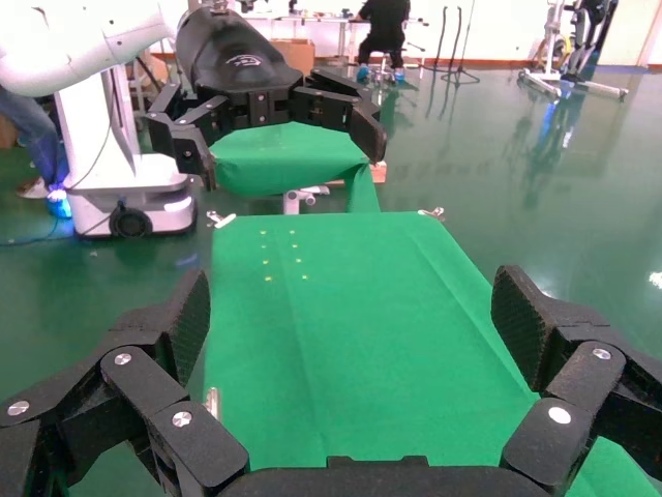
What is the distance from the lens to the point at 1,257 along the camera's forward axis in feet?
5.665

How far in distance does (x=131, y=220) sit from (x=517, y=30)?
14.335 ft

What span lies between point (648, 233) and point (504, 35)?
3290 mm

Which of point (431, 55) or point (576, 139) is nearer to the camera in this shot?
point (576, 139)

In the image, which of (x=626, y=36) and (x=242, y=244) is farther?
(x=626, y=36)

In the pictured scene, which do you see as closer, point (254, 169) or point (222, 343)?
point (222, 343)

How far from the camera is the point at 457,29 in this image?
176.29 inches

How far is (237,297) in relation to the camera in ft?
2.775

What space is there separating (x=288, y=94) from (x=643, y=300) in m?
1.820

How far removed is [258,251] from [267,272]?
0.287 feet

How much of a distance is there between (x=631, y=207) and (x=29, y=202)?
293.8cm

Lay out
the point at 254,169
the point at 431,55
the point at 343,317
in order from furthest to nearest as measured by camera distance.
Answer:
the point at 431,55
the point at 254,169
the point at 343,317

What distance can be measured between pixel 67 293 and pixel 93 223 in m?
0.379

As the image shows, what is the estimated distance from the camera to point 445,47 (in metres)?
4.591

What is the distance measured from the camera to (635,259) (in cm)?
188.5

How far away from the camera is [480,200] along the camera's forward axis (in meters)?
2.305

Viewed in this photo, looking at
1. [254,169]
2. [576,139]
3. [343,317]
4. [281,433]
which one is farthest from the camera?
[576,139]

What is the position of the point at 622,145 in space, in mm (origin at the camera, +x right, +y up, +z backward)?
(1894, 670, -2953)

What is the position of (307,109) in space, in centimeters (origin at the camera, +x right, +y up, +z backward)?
(-1.7, 9.8, -31.8)

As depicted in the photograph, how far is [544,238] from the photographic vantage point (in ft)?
6.595

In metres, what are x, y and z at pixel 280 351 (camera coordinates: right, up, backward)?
(-0.082, -0.167, -0.731)

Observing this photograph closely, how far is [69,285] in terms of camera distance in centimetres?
158.6

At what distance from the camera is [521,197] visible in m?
2.336
